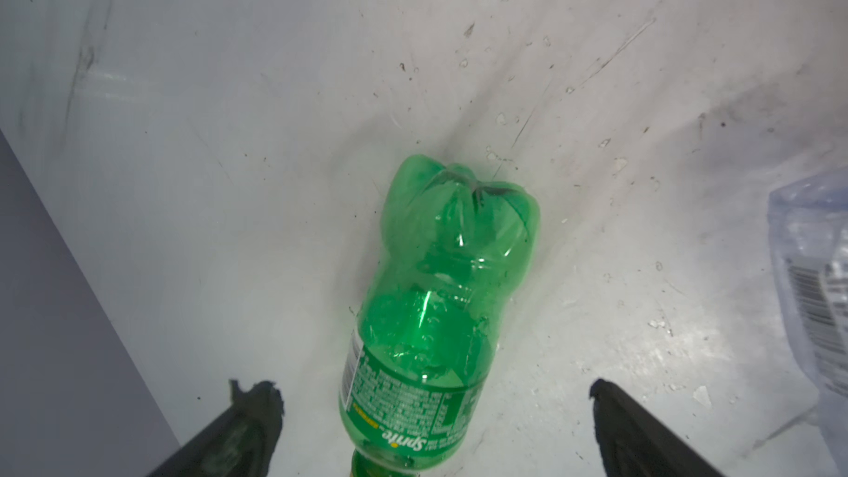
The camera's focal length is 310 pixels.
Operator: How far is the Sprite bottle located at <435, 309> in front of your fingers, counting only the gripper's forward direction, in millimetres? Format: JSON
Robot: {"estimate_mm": 28}
